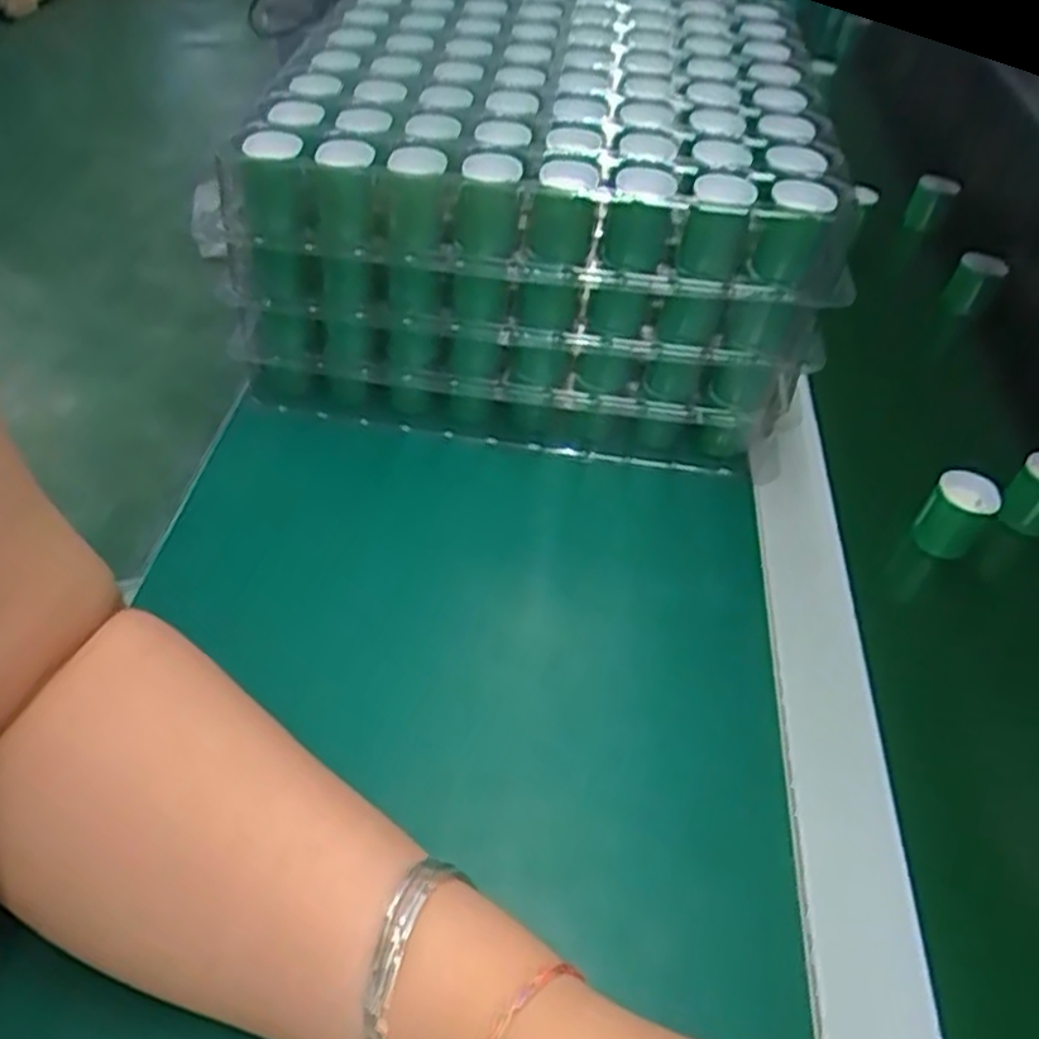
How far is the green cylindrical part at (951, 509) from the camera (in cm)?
43.9
